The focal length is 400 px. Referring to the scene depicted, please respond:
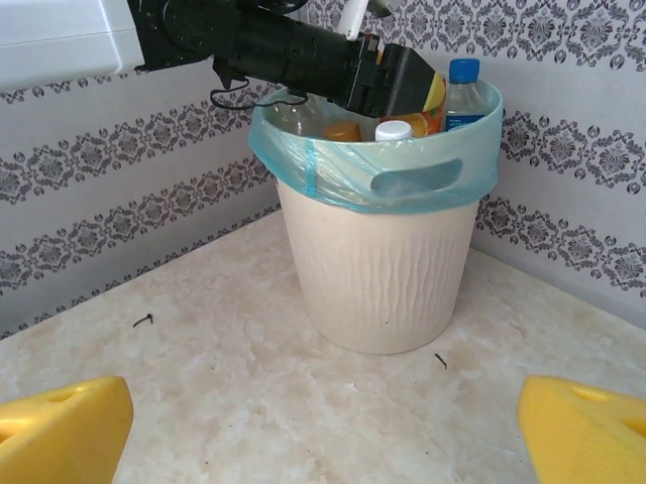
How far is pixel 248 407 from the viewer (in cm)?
47.1

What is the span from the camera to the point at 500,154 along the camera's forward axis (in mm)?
580

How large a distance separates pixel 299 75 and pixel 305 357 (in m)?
0.346

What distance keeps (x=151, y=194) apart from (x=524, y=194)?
625mm

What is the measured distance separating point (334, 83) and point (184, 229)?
53.9cm

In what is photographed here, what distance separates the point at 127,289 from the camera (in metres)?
0.668

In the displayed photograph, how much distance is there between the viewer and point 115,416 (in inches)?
3.47

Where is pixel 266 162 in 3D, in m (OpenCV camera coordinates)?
(-0.056, -0.084, 0.398)

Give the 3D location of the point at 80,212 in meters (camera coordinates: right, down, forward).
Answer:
(-0.404, -0.057, 0.655)

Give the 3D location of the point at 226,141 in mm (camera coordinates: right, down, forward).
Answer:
(-190, -206, 780)

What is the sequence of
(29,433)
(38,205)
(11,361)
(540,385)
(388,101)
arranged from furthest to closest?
(38,205), (11,361), (388,101), (540,385), (29,433)

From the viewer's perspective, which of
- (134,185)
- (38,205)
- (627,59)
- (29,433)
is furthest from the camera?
(134,185)

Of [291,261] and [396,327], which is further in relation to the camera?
[291,261]

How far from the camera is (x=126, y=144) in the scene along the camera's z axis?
2.169ft

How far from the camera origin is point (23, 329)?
670 millimetres

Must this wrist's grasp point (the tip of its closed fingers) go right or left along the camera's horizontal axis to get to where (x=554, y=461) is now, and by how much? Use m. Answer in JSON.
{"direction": "right", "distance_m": 0.047}

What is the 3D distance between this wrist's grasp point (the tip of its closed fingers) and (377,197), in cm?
28.1

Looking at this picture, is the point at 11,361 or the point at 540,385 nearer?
the point at 540,385

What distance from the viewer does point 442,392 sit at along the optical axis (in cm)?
46.6

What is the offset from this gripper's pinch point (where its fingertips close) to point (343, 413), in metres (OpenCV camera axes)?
(0.023, 0.158, 0.362)

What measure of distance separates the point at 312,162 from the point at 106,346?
43.0 cm

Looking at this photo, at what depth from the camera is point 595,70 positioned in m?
0.449

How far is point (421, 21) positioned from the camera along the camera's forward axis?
58.2cm

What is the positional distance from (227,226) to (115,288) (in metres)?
0.267

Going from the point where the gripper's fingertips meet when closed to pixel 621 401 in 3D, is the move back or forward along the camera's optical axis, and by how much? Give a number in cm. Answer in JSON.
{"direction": "back", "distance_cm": 1.8}

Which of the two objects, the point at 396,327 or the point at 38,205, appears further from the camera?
the point at 38,205

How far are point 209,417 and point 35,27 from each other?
0.406 metres
